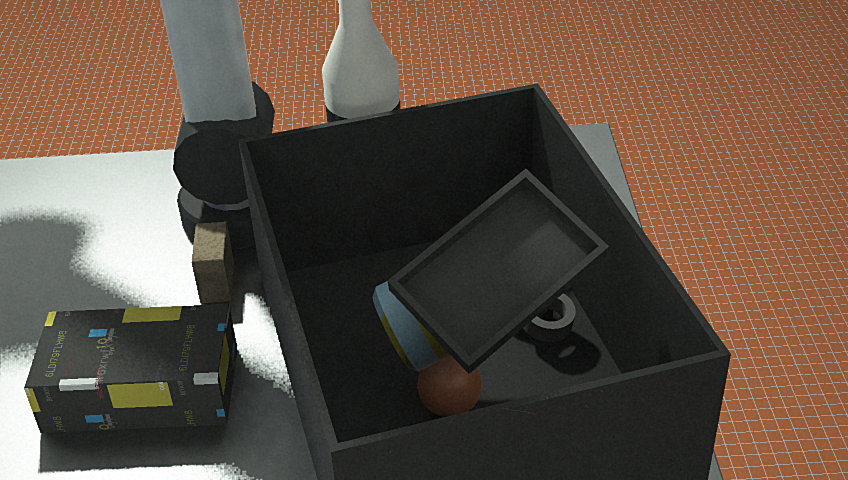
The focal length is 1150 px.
Say the depth of the ball near <449, 387>. [m]
0.989 metres
What's the distance from my viewpoint to the box near <133, 368> in m?
1.008 metres
Estimate the camera's range to the point at <78, 69>. [m]
3.269 metres
